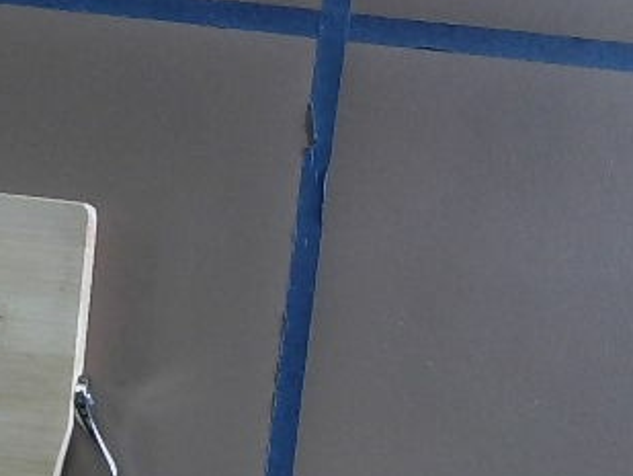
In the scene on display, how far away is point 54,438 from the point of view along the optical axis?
327 mm

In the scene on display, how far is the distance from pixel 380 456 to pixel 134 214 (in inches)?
5.01

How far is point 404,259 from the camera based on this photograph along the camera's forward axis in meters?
0.350

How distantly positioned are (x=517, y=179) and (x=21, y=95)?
0.600 feet

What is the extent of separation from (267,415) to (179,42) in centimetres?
14.0

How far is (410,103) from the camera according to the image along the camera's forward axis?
13.76 inches

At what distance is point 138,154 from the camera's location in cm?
34.3

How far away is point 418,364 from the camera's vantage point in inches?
13.79

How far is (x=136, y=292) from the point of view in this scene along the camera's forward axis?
34.3cm

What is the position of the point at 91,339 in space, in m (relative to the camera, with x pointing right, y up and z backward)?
(-0.083, -0.037, -0.342)

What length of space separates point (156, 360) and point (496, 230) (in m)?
0.133

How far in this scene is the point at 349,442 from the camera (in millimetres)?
349

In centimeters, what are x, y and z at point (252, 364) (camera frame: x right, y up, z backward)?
(-2.3, -4.7, -34.6)

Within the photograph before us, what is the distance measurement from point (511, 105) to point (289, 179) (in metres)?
0.084

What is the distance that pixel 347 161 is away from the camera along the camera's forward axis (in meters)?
0.348

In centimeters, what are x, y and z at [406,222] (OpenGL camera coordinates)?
(3.3, 0.5, -35.0)

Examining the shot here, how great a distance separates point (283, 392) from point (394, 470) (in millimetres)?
50

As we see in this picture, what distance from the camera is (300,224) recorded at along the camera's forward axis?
0.347 m
